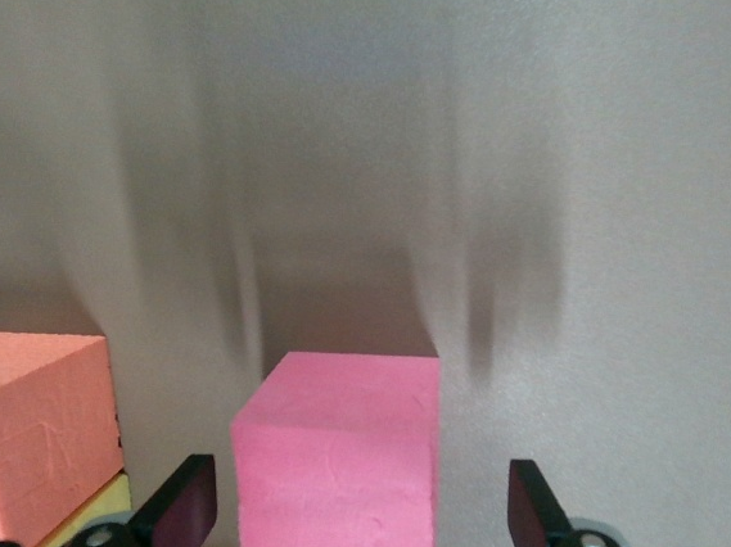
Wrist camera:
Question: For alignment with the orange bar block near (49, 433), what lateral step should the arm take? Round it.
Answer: About 11 centimeters left, I think.

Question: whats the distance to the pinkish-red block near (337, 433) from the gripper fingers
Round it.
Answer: The pinkish-red block near (337, 433) is 4 centimeters away.

